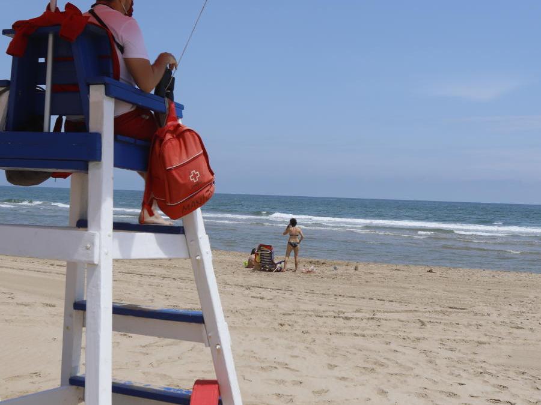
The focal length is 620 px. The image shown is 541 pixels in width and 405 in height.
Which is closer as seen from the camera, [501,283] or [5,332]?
[5,332]

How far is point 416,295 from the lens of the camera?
32.2 ft

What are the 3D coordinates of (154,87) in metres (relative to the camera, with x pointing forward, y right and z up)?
(2.16, -0.40, 0.39)

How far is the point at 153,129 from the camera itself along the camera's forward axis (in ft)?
7.38

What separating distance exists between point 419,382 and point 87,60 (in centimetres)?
363

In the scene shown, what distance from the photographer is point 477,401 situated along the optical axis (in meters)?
4.29

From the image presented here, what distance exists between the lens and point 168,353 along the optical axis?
4.98m

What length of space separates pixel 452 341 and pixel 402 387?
6.54 ft

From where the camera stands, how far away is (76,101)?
2.08 metres

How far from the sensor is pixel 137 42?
2.07 m

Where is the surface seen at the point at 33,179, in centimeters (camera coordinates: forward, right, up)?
(230, -86, 9)

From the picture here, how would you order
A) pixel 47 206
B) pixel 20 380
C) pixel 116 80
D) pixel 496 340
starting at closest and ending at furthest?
1. pixel 116 80
2. pixel 20 380
3. pixel 496 340
4. pixel 47 206

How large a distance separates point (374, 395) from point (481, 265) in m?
13.9

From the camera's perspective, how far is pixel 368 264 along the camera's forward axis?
15576mm

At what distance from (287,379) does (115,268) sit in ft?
21.9

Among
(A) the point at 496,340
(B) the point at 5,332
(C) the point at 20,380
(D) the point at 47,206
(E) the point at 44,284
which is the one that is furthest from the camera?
(D) the point at 47,206

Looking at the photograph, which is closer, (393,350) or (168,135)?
(168,135)

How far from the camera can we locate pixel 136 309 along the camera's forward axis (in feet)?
8.15

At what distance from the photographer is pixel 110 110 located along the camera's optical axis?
1985mm

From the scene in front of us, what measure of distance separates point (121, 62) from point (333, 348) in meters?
4.09

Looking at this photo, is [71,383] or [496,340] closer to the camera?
[71,383]

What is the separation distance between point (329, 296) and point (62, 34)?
25.1ft

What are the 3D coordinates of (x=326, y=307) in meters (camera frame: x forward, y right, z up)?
(7.92, 0.71, -1.34)
